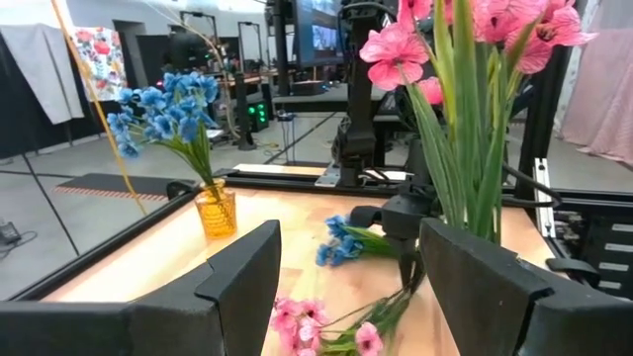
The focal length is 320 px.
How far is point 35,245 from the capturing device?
2.254m

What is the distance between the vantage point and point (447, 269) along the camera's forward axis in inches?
3.39

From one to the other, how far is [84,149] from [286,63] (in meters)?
4.620

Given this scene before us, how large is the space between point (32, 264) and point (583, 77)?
529.4 cm

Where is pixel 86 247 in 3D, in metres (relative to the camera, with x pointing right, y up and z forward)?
(-1.609, -0.460, 2.193)

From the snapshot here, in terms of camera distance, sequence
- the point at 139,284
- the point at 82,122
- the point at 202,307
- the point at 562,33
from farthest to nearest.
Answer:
1. the point at 82,122
2. the point at 139,284
3. the point at 562,33
4. the point at 202,307

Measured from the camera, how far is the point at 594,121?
3.401 meters

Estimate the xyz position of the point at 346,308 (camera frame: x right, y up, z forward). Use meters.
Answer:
(0.036, -0.165, 0.415)

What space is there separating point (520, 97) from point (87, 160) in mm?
4904

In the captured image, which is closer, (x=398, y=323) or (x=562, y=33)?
(x=562, y=33)

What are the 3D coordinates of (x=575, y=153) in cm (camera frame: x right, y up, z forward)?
(283.0, 30.4, 350.6)

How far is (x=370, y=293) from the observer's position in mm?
439

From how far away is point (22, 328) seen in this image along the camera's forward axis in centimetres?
3.4

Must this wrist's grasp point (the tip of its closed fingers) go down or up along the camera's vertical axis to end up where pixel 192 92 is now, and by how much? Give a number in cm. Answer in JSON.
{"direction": "up", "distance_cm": 15.7}

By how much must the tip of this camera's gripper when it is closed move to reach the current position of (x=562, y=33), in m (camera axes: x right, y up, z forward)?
(0.101, 0.087, 0.036)

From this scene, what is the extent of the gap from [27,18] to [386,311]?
584.2cm

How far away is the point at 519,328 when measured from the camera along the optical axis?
0.199 feet

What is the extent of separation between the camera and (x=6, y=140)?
3967mm

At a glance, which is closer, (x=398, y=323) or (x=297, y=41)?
(x=398, y=323)

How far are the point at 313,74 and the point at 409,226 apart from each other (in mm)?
1152

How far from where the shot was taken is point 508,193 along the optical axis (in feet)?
2.209

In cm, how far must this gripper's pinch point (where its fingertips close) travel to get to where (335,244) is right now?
43.0

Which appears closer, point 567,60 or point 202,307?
point 202,307

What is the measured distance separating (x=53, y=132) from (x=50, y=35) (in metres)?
1.322

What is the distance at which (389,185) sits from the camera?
74.3 cm

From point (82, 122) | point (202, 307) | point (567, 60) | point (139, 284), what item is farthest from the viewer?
point (82, 122)

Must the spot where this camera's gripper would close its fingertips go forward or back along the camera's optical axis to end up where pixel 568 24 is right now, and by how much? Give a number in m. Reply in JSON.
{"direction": "forward", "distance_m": 0.036}
